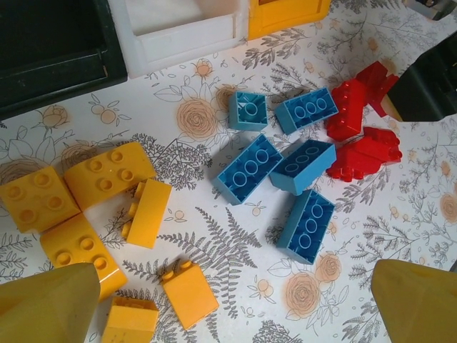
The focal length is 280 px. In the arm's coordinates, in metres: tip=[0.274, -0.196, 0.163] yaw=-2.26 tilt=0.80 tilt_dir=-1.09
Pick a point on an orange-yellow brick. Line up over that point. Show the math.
Orange-yellow brick: pixel (140, 232)
Spot straight below the gripper: (168, 260)
Gap right in the image: about -0.026 m
Gap up in the image: about 0.020 m
Image right, in the arm's axes = (cos(yaw), sin(yaw)) = (cos(-2.26), sin(-2.26)) = (-0.636, -0.772)
Image up, in the arm's axes = (-sin(yaw), cos(yaw)) = (0.772, -0.636)
Move = gap right * image right + gap up * image up = -0.026 * (-0.636, -0.772) + 0.020 * (0.772, -0.636) = (0.032, 0.007) m
Target = tip + move = (0.274, -0.196) + (0.032, 0.007) = (0.306, -0.189) m
Length of the move = sqrt(0.032^2 + 0.007^2) = 0.033 m
Lined up before moving (within 0.02 m)? 0.033 >= 0.02, so no
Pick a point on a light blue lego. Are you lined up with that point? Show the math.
Light blue lego: pixel (302, 236)
Spot straight below the gripper: (168, 260)
Gap right in the image: about 0.120 m
Gap up in the image: about 0.020 m
Image right, in the arm's axes = (cos(yaw), sin(yaw)) = (cos(-2.26), sin(-2.26)) = (-0.636, -0.772)
Image up, in the arm's axes = (-sin(yaw), cos(yaw)) = (0.772, -0.636)
Move = gap right * image right + gap up * image up = 0.120 * (-0.636, -0.772) + 0.020 * (0.772, -0.636) = (-0.061, -0.105) m
Target = tip + move = (0.274, -0.196) + (-0.061, -0.105) = (0.213, -0.301) m
Length of the move = sqrt((-0.061)^2 + (-0.105)^2) = 0.121 m
Lined up (within 0.02 m)? 0.121 >= 0.02, so no
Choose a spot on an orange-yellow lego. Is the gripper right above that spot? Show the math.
Orange-yellow lego: pixel (38, 200)
Spot straight below the gripper: (168, 260)
Gap right in the image: about -0.087 m
Gap up in the image: about 0.038 m
Image right, in the arm's axes = (cos(yaw), sin(yaw)) = (cos(-2.26), sin(-2.26)) = (-0.636, -0.772)
Image up, in the arm's axes = (-sin(yaw), cos(yaw)) = (0.772, -0.636)
Move = gap right * image right + gap up * image up = -0.087 * (-0.636, -0.772) + 0.038 * (0.772, -0.636) = (0.085, 0.043) m
Target = tip + move = (0.274, -0.196) + (0.085, 0.043) = (0.359, -0.153) m
Length of the move = sqrt(0.085^2 + 0.043^2) = 0.095 m
Lined up (within 0.02 m)? 0.095 >= 0.02, so no
